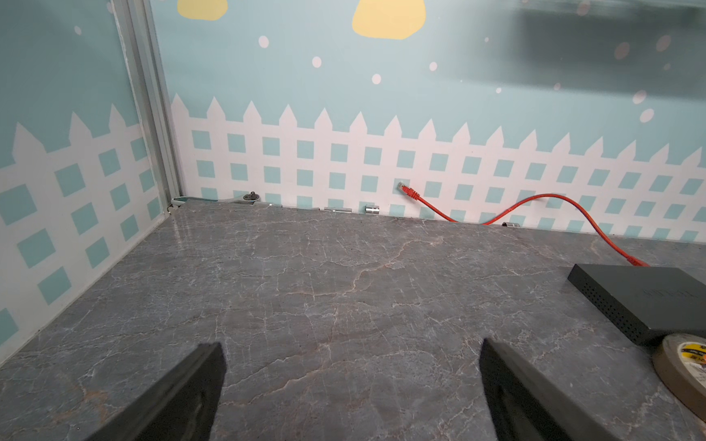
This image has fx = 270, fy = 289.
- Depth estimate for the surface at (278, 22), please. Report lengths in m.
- ~0.38 m
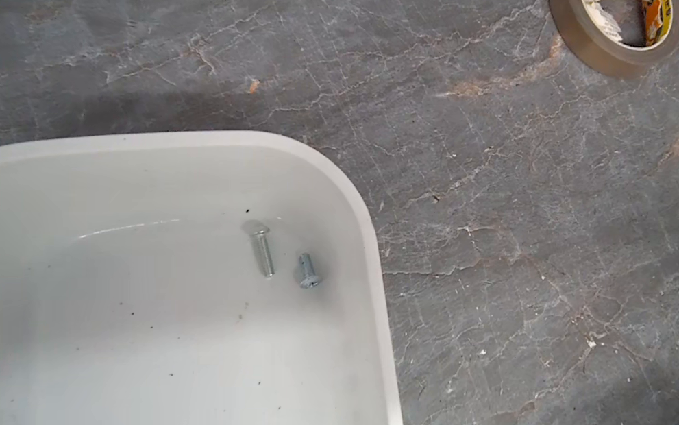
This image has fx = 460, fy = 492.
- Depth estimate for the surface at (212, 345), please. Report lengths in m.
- ~0.23 m
